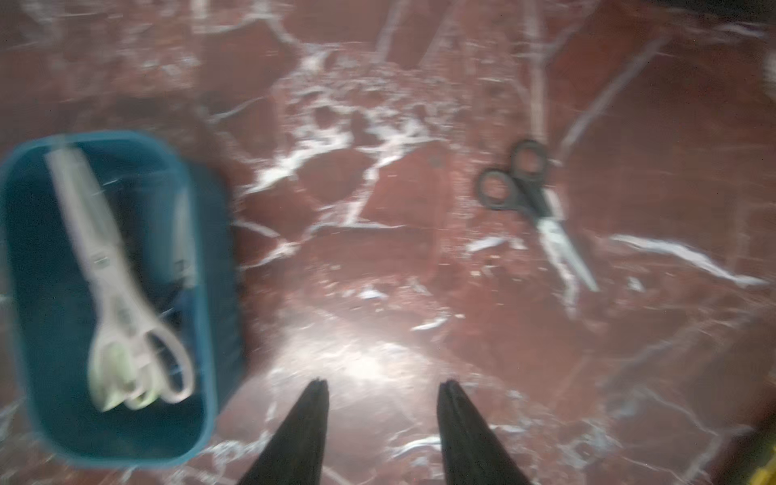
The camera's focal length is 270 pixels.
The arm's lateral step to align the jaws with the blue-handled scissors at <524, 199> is 12.1 cm to the right.
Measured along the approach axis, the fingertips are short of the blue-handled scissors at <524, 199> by 16.2 cm.
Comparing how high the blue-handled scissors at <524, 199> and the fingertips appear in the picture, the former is higher.
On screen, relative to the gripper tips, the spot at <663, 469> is lower.
